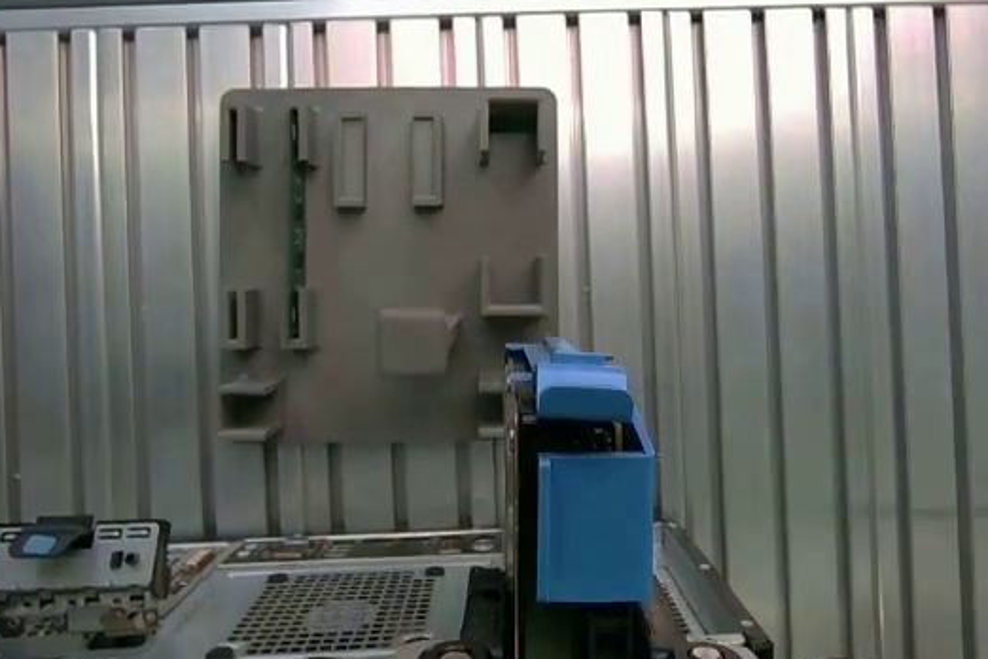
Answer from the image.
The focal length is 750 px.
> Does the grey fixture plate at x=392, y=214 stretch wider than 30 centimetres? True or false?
false
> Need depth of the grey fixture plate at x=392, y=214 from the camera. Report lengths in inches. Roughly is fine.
It's about 18 inches away.
